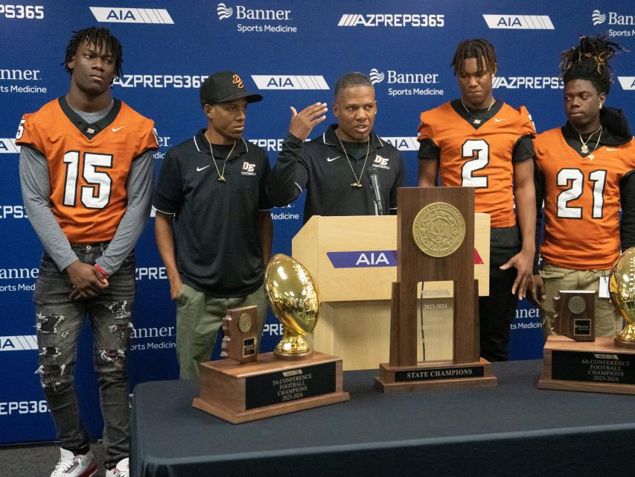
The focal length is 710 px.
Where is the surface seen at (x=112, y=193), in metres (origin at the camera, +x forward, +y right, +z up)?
(2.45, -0.71, 0.16)

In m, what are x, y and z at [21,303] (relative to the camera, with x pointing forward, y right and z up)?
(3.08, -1.28, -0.28)

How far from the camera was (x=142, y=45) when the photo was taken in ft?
10.2

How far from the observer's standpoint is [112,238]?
248 cm

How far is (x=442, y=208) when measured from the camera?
1504 millimetres

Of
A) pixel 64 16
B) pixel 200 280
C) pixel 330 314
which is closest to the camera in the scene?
pixel 330 314

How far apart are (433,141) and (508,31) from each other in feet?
3.62

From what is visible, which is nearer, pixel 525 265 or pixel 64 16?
pixel 525 265

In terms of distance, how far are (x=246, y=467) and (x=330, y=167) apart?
1490 millimetres

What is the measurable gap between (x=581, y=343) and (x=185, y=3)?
2.32 meters

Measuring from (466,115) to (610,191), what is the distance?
60 centimetres

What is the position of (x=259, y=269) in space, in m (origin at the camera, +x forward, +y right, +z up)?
(2.50, -0.20, -0.11)

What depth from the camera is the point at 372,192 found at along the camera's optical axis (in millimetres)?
1857

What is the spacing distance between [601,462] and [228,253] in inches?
56.7

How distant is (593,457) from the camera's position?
125cm

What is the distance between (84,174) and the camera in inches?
95.1

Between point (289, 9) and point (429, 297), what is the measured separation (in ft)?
6.32

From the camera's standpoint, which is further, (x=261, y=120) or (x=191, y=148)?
(x=261, y=120)

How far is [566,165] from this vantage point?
2.62 metres

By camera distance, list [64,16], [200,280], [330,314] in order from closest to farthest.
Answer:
1. [330,314]
2. [200,280]
3. [64,16]

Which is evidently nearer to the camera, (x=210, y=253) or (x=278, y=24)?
(x=210, y=253)

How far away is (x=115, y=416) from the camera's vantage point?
2.49 m

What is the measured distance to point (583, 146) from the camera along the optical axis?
2649 mm
